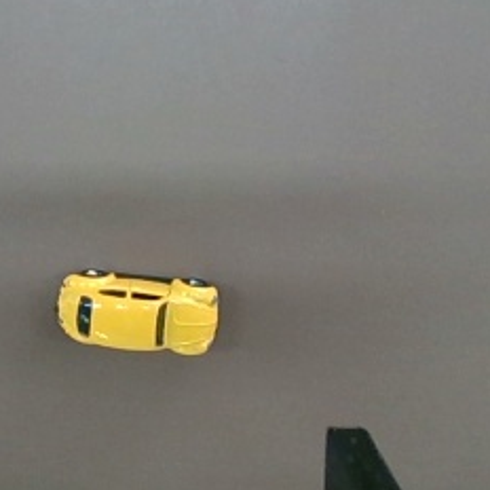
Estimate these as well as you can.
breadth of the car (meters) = 0.047
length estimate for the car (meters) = 0.107
